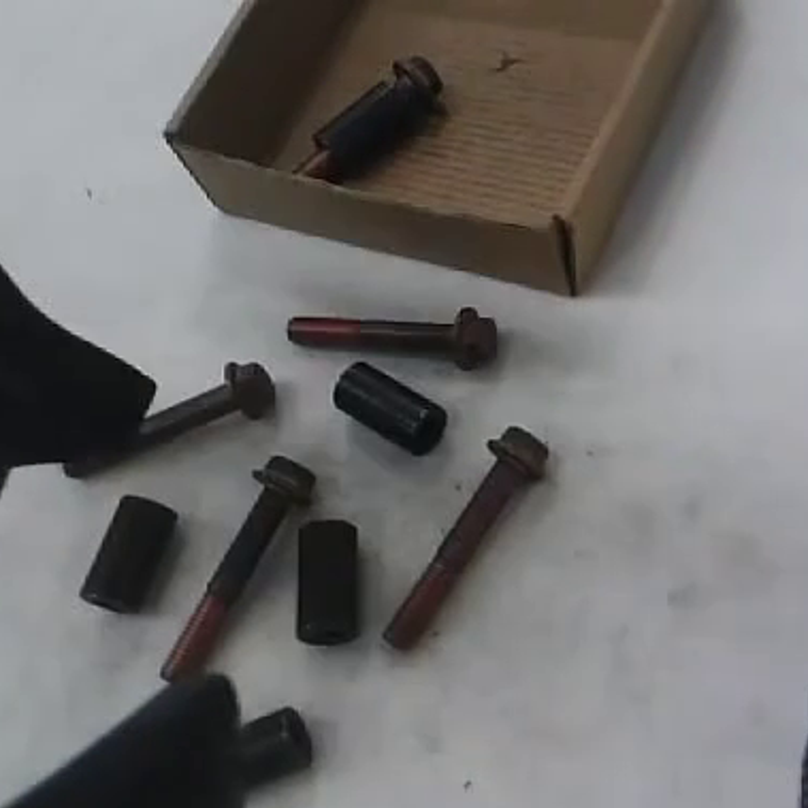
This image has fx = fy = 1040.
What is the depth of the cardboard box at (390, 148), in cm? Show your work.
Physical size: about 16.2 cm
Edge pixels: (171, 148), (649, 148)
Size in the image = 649 - 171 = 478 px
Depth = focal length * physical size / size in the image = 1040 * 16.2 / 478 = 35.2 cm
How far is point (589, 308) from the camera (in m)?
0.344
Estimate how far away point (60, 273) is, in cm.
39.1
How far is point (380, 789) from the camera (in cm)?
28.6
